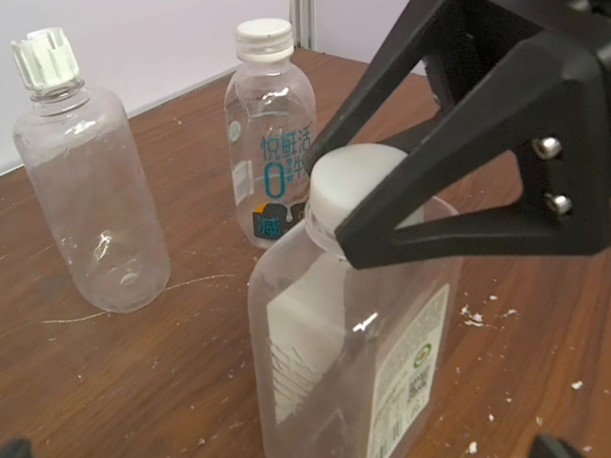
Question: Which is at a greater distance from the camera, the bottle seen at (76,142) or the round cap seen at (350,169)?
Answer: bottle

Question: From this photo, how wide is the white cap seen at (47,63) (millimeters)? Just the number.
Answer: 32

Question: Give me a length estimate for the bottle seen at (76,142). Measure in millimeters. Just the number.
Answer: 187

Question: Depth reading at the white cap seen at (47,63) (millimeters)? Just the number.
Answer: 286

